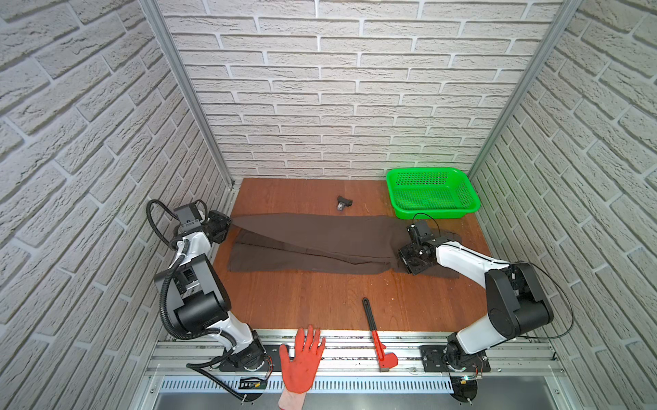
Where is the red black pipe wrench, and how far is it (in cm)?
(386, 360), 74.3 cm
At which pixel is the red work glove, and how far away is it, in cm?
(303, 369), 71.8 cm
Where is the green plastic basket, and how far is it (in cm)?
(443, 192), 121.9 cm
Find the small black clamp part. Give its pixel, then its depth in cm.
(342, 202), 113.7 cm
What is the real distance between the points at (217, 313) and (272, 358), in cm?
37.2
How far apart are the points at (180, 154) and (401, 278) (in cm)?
91.7
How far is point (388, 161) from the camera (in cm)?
119.6
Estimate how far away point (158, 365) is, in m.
0.735
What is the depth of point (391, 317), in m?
0.841
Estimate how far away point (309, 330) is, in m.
0.795
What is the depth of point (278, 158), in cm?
117.5
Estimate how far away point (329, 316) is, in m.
0.837
